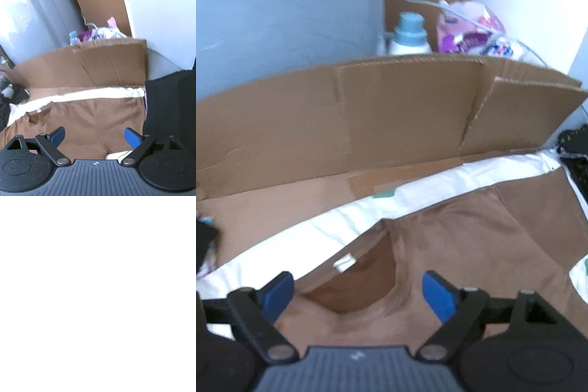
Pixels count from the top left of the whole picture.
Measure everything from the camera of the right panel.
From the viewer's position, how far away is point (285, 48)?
0.267 m

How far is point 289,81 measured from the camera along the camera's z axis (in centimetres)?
28.4

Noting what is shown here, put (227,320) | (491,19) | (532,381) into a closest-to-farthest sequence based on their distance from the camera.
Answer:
(532,381) → (227,320) → (491,19)

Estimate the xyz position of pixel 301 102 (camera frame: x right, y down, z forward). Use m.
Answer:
(-0.116, -0.125, 0.317)

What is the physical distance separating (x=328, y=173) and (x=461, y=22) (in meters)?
0.356

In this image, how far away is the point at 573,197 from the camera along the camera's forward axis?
17.09 inches

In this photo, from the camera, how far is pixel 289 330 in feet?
0.984

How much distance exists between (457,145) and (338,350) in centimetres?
45.6

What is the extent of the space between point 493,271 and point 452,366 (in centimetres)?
34.8

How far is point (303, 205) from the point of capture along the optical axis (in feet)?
1.417

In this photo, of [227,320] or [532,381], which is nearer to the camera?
[532,381]

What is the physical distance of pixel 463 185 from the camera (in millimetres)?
440

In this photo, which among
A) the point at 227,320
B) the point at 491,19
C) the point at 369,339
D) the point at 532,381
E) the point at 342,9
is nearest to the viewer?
the point at 532,381

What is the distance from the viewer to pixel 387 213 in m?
0.404

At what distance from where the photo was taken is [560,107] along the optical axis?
1.334 feet

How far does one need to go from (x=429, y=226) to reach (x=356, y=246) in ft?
0.364

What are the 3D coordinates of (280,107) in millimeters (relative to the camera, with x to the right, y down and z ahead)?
(-144, -119, 314)

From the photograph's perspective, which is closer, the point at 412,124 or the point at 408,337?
the point at 408,337

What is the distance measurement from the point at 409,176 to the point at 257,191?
0.917 feet

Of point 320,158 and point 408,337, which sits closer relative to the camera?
point 408,337

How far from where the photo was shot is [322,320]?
0.315 m

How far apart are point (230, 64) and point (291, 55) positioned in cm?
7.9

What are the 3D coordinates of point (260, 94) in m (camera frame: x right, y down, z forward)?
(-0.161, -0.131, 0.284)
